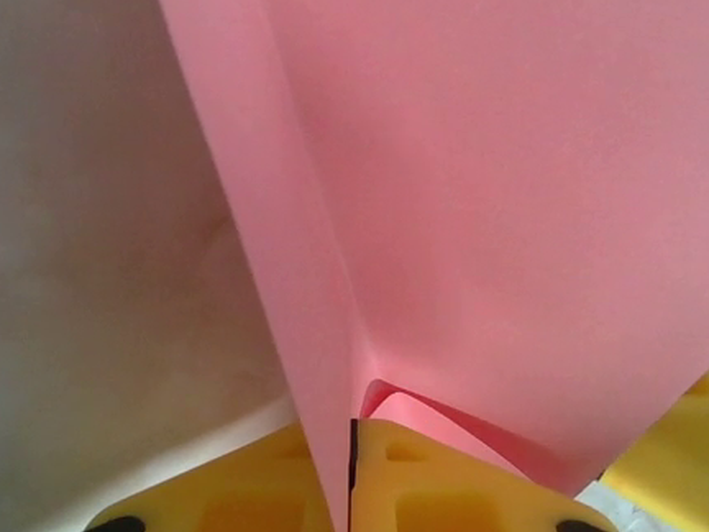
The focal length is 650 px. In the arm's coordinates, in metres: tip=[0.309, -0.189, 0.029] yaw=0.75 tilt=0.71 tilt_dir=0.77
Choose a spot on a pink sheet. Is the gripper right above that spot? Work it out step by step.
Pink sheet: pixel (532, 74)
Going straight down, the gripper lands at: (285, 393)
Error right in the image ≈ 0.020 m
Error up in the image ≈ 0.054 m
Image right, in the arm's axes = (cos(yaw), sin(yaw)) = (cos(0.75), sin(0.75)) = (0.732, 0.682)
Image up, in the arm's axes = (-sin(yaw), cos(yaw)) = (-0.682, 0.732)
Move = error right * image right + error up * image up = 0.020 * (0.732, 0.682) + 0.054 * (-0.682, 0.732) = (-0.022, 0.053) m
New position = tip + move = (0.309, -0.189) + (-0.022, 0.053) = (0.287, -0.136) m
Distance to move = sqrt((-0.022)^2 + 0.053^2) = 0.057 m
Lined up (within 0.02 m)? 0.057 >= 0.02, so no
